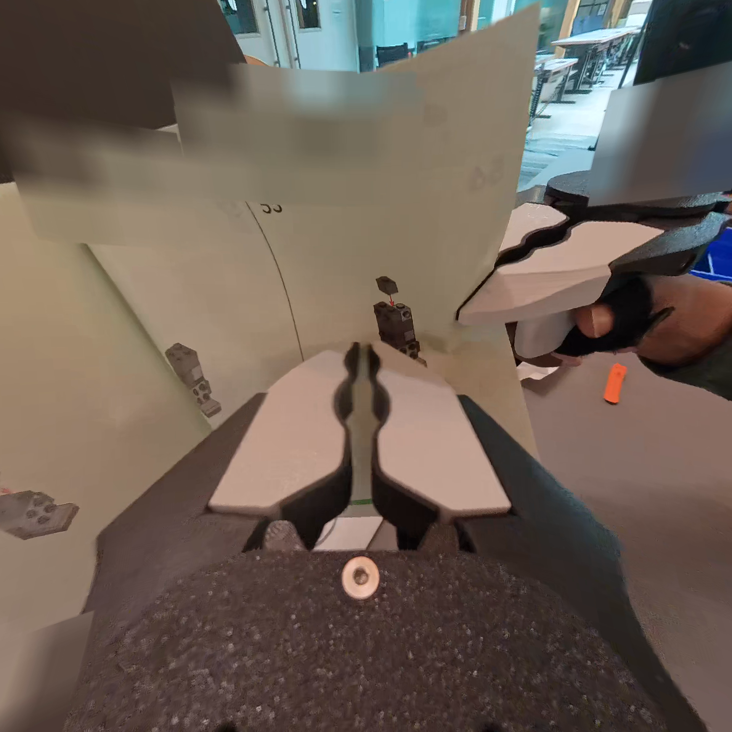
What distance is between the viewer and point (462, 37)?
0.072m

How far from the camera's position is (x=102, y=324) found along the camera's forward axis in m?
0.130

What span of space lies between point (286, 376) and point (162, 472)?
9.7cm

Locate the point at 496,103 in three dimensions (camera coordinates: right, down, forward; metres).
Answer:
(0.034, -0.068, 0.080)

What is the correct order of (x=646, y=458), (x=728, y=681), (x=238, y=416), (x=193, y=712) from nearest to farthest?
(x=193, y=712) → (x=238, y=416) → (x=728, y=681) → (x=646, y=458)

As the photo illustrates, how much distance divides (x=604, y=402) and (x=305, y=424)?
19.01 inches

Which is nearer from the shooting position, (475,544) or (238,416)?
(475,544)

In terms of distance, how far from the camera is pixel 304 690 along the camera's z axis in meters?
0.038

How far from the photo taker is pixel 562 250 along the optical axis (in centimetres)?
12.2

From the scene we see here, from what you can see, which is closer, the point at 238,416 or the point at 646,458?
the point at 238,416

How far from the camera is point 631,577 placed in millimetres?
289

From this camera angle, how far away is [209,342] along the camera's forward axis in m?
0.128

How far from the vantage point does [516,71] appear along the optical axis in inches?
2.96

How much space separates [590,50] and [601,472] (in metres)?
7.063

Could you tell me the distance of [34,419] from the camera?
4.51 inches

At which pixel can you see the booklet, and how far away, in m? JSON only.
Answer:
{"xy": [356, 237], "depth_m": 0.102}

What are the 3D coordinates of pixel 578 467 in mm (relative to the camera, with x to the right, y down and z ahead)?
(252, 120, 363)

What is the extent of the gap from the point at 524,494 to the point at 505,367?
0.081 m
